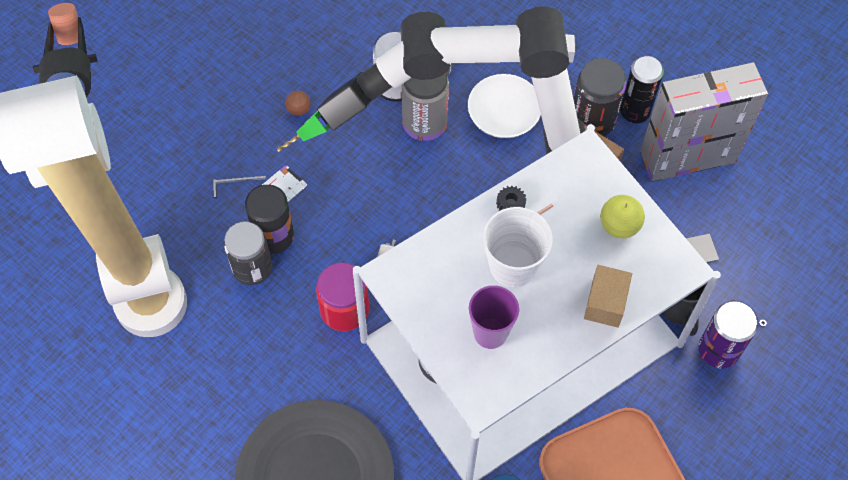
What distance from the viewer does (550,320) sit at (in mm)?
1688

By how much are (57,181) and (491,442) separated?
0.79 meters

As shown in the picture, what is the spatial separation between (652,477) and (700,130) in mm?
544

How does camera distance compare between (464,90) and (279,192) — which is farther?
(464,90)

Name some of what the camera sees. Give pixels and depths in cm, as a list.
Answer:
- box (608,296): 165.4 cm
- can (271,216): 191.8 cm

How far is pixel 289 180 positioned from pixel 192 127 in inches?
7.84

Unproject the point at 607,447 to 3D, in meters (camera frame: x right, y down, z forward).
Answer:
(0.277, 0.313, 1.883)

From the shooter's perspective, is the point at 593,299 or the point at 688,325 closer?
the point at 593,299

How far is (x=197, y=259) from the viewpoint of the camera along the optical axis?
6.627ft

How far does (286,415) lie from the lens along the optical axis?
6.204ft

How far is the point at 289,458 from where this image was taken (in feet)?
6.14

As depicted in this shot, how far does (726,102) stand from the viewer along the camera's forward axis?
190.1 cm

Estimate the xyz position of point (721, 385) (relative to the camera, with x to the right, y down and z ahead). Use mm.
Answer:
(460, 225, 1930)

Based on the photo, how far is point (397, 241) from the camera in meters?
2.04

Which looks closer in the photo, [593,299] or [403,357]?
[593,299]

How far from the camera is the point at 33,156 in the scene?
130.8 cm

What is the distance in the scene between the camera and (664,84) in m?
1.92

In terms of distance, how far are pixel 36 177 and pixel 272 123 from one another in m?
0.67
